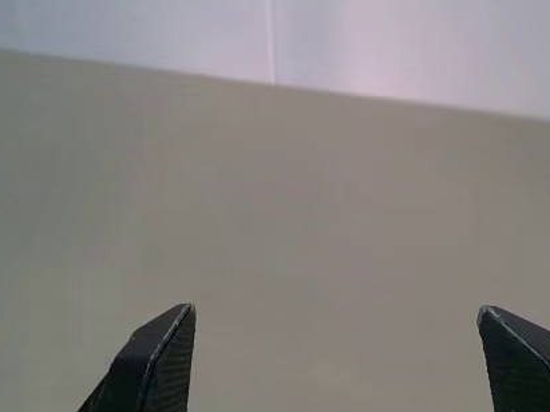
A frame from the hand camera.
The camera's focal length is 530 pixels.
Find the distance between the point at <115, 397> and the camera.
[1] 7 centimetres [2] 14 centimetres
1

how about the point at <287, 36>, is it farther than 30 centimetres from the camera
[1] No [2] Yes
2

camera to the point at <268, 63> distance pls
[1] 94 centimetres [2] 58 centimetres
2

